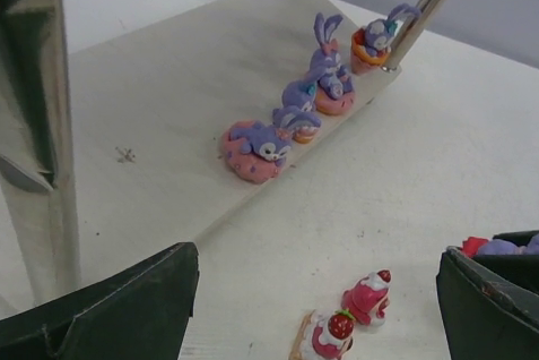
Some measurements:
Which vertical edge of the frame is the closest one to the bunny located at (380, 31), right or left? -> Right
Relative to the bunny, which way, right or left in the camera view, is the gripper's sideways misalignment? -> Left
